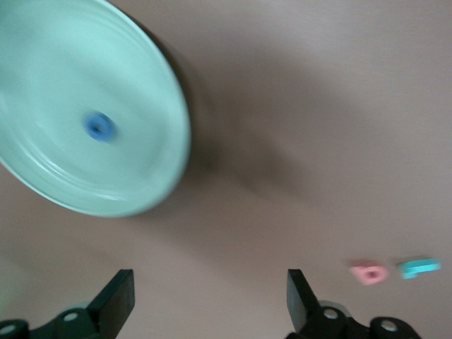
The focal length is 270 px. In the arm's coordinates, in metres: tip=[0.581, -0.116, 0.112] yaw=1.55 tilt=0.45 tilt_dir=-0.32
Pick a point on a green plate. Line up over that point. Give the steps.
Green plate: pixel (79, 63)
Where the gripper would land: (233, 177)
Gap right in the image ≈ -0.131 m
Gap up in the image ≈ 0.103 m
Image right, in the arm's axes = (cos(yaw), sin(yaw)) = (cos(1.55), sin(1.55)) = (0.021, 1.000)
Image up, in the arm's axes = (-sin(yaw), cos(yaw)) = (-1.000, 0.021)
Move = gap right × image right + gap up × image up = -0.131 × (0.021, 1.000) + 0.103 × (-1.000, 0.021) = (-0.106, -0.129) m
Goal = tip + move = (0.581, -0.116) + (-0.106, -0.129) = (0.475, -0.245) m
Distance to move = √((-0.106)² + (-0.129)²) = 0.167 m
Already lined up (within 0.02 m)? 0.167 ≥ 0.02, so no
